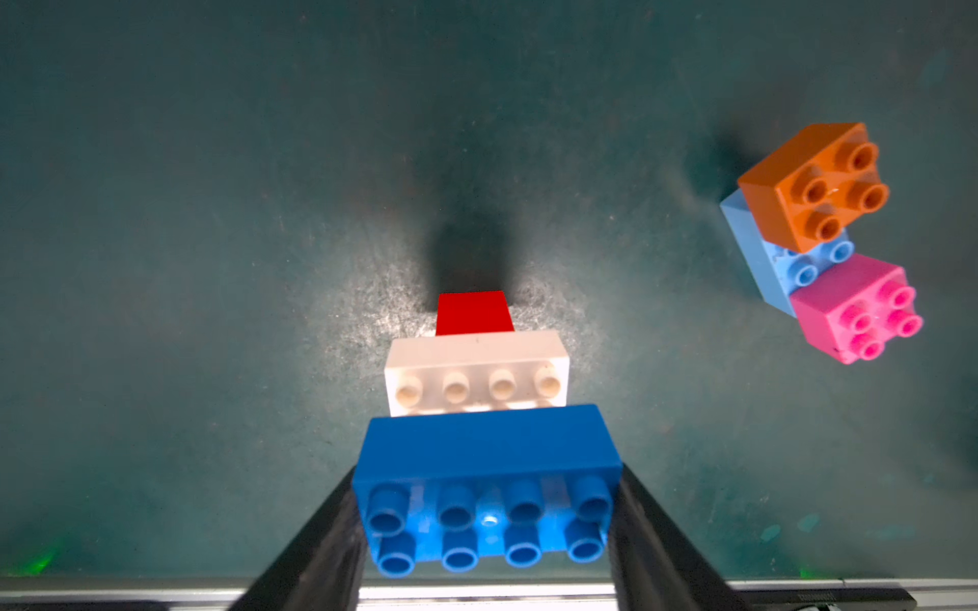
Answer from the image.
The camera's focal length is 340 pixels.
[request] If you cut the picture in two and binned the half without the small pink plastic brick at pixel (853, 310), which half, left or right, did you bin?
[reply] left
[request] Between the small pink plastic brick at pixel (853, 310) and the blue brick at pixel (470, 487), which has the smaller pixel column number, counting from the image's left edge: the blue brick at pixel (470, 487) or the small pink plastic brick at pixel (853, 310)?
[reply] the blue brick
